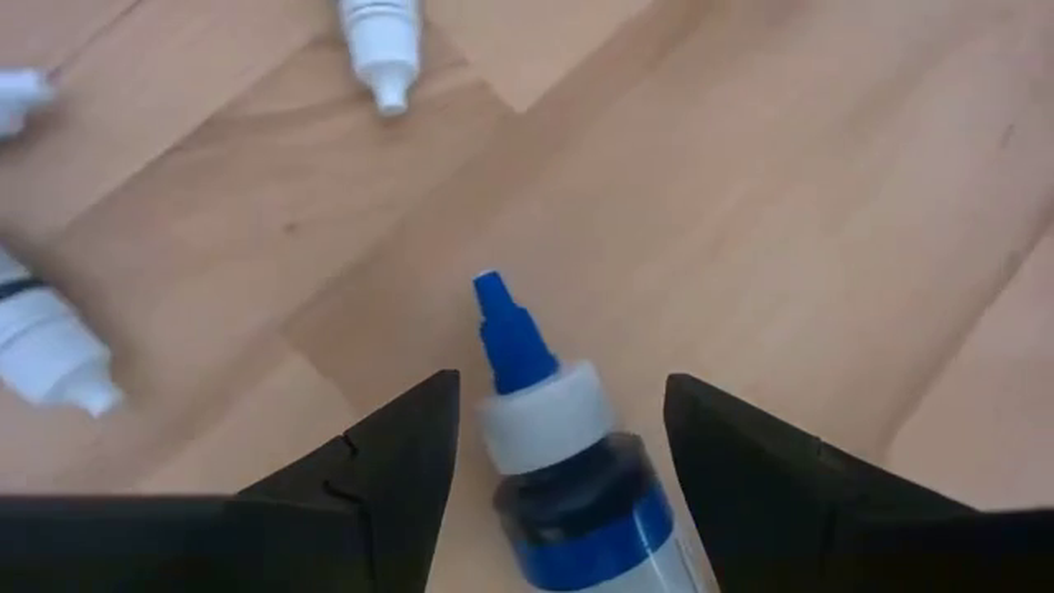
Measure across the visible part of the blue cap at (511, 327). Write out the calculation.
Physical size ≈ 1.1 cm
Opposite edges: (482, 338), (532, 321)
Apparent size = √((532 − 482)² + (338 − 321)²) = 53 px
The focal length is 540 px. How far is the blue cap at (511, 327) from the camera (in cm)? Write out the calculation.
Depth = focal length × physical size / apparent size = 540 × 1.1 / 53 = 11.2 cm
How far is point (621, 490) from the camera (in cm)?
9.9
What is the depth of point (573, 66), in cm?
14.1
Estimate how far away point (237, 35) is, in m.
0.123
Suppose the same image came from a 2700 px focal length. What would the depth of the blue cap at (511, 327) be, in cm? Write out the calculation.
Depth = focal length × physical size / apparent size = 2700 × 1.1 / 53 = 56.0 cm
